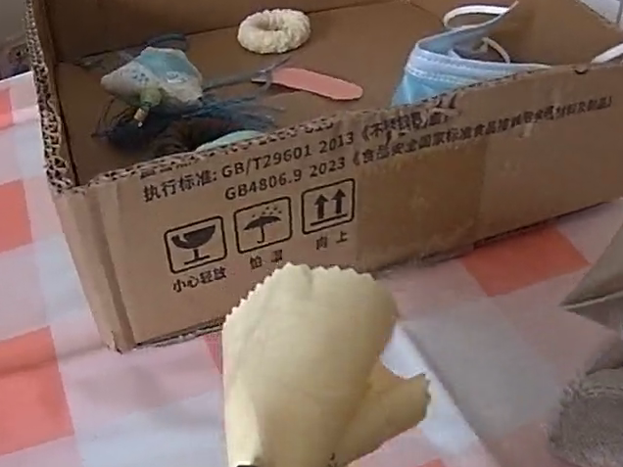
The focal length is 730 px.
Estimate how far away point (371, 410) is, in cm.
15.4
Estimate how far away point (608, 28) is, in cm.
29.9
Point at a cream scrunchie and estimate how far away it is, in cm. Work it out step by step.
Position in the image: (278, 30)
Opposite edges: (238, 31), (310, 31)
Apparent size = 310 - 238 = 72 px
Physical size ~ 4.2 cm
Distance = focal length * physical size / apparent size = 730 * 4.2 / 72 = 42.6 cm
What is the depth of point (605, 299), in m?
0.187
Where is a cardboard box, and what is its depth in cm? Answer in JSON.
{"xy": [365, 185], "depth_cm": 25.5}
